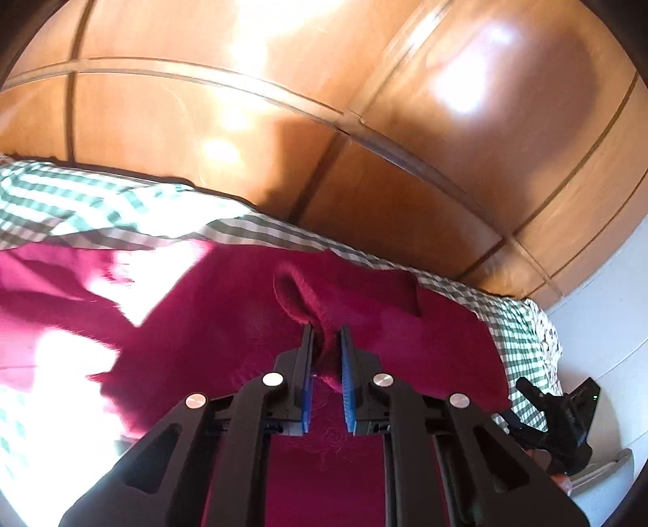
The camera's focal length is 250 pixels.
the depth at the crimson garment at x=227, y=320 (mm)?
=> 165 mm
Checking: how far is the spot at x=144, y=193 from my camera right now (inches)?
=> 8.3 in
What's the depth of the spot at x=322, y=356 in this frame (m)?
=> 0.107 m
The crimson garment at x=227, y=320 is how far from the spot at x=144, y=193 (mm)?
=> 180 mm
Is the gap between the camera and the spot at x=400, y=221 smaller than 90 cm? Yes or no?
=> yes
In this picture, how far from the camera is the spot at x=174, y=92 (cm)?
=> 19.0 cm
